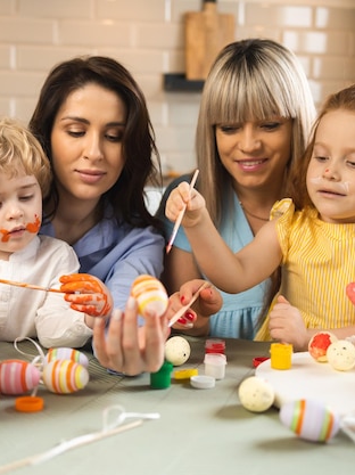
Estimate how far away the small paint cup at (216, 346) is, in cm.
128.8
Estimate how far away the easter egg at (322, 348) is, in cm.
122.2
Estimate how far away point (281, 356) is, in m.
1.175
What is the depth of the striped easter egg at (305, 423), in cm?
91.9
